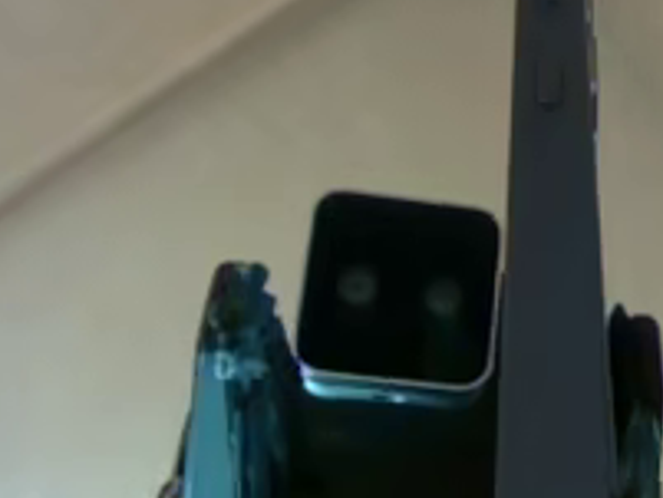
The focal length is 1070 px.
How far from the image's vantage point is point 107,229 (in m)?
0.97

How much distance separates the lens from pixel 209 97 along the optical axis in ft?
3.14

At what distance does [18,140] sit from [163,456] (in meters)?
0.27

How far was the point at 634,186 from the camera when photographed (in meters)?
0.83

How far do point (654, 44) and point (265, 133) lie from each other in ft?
1.11

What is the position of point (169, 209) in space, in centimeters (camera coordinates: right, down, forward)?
(-12.7, -3.1, 95.5)

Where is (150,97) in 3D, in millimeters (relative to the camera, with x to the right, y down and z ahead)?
(-137, -120, 930)

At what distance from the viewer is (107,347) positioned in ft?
3.15

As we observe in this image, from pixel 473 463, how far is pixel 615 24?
698 millimetres

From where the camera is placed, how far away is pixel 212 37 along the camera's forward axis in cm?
89.3

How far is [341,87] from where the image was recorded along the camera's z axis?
3.025ft

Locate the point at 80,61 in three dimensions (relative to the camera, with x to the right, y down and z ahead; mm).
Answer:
(-170, -132, 839)

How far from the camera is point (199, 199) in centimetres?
94.8

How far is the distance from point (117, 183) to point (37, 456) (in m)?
0.24

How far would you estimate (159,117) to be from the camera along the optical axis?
971mm

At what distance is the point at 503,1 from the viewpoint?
0.89 meters
